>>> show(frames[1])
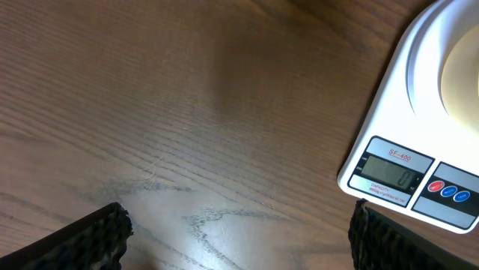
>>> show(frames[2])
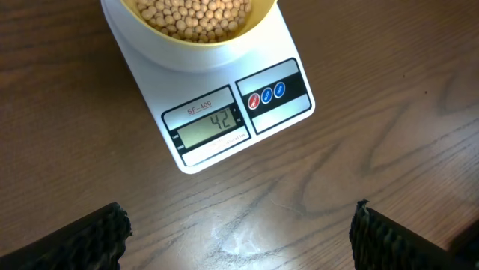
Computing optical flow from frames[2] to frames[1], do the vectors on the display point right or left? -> right
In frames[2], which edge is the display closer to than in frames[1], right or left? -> left
